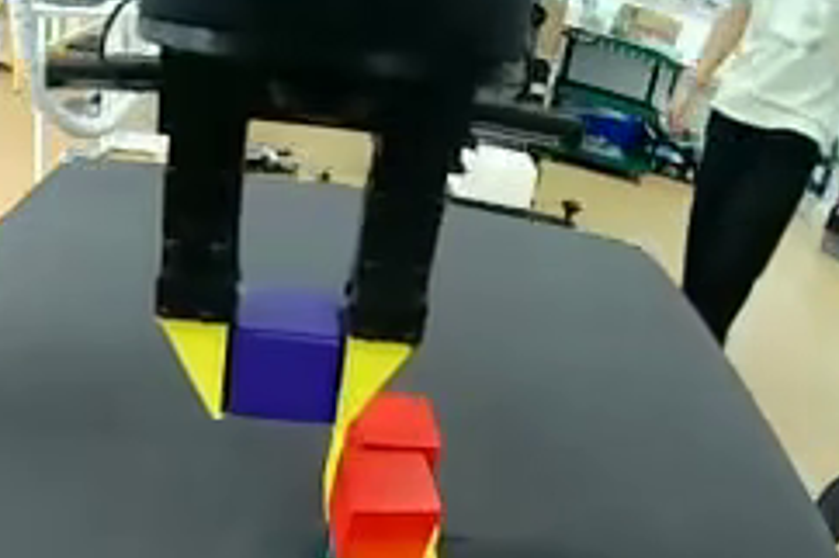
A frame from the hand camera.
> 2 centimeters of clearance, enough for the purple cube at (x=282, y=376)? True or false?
false
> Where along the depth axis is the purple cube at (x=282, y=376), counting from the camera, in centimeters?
21.1 centimeters
